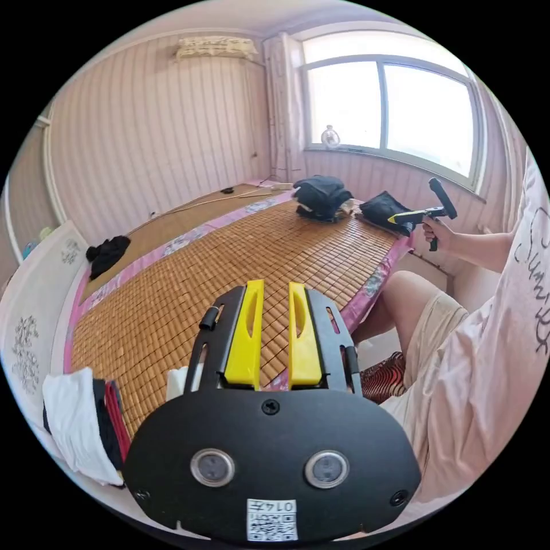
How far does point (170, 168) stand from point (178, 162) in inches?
4.35

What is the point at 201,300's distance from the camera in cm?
57.0

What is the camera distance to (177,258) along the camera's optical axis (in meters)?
0.789

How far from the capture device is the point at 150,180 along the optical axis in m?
1.176

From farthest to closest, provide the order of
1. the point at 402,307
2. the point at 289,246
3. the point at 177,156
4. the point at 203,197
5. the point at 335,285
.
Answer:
1. the point at 203,197
2. the point at 177,156
3. the point at 289,246
4. the point at 335,285
5. the point at 402,307

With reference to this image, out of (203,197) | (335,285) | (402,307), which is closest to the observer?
(402,307)

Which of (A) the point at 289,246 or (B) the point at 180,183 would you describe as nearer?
(A) the point at 289,246

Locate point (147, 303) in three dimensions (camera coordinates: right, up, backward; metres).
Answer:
(-0.581, -0.100, -0.575)

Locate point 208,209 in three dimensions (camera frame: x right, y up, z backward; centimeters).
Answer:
(-64.4, 66.1, -132.5)

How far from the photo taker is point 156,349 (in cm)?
42.7

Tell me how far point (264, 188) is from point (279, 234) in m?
1.081

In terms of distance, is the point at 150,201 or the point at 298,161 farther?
the point at 298,161

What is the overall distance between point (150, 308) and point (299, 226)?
34.19 inches

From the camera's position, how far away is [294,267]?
0.651 m

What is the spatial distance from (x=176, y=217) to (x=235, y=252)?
1074 millimetres

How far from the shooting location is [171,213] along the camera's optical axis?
4.786 ft

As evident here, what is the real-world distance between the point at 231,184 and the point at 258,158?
56.5 centimetres

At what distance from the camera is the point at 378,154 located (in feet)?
4.007

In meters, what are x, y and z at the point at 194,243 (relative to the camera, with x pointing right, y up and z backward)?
(-0.503, 0.224, -0.883)

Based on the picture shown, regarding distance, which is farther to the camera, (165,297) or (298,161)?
(298,161)

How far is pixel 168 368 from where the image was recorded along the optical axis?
0.384 meters

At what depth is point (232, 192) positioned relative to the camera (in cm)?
163.4

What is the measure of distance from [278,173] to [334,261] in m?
2.065
